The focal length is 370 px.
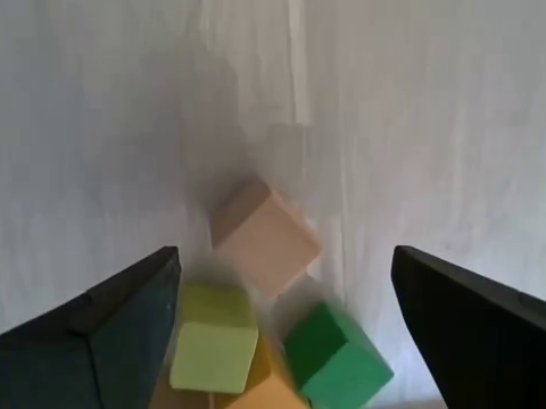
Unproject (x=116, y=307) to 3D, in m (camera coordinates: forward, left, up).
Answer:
(0.067, 0.029, -0.019)

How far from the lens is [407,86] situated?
161 mm

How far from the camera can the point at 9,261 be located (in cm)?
14.4

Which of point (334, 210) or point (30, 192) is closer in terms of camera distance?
point (30, 192)

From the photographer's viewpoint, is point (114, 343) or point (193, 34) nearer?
point (114, 343)

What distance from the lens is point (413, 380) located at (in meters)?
0.203

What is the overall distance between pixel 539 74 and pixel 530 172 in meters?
0.044

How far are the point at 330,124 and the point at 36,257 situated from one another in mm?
134

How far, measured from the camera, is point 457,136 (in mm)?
171

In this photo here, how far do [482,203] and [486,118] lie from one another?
0.040 metres

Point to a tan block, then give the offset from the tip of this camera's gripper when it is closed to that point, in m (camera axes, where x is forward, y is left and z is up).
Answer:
[265,240], offset (0.025, 0.006, 0.006)

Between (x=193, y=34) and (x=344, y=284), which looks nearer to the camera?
(x=193, y=34)

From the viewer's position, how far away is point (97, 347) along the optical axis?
59mm

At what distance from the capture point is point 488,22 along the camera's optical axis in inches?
6.32

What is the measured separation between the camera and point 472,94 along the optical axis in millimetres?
168

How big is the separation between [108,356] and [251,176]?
103 mm

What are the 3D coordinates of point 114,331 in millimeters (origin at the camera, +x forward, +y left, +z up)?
(65, 29, -23)

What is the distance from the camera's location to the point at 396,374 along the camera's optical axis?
0.199 meters
